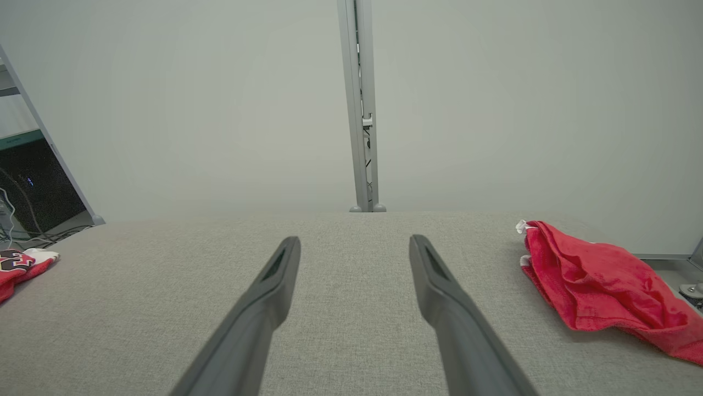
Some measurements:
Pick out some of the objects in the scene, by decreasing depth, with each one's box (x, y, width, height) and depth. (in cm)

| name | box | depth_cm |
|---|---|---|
| metal post | [356, 0, 30, 212] | 70.3 |
| metal post | [337, 0, 32, 212] | 67.9 |
| red cloth | [522, 221, 181, 144] | 24.7 |

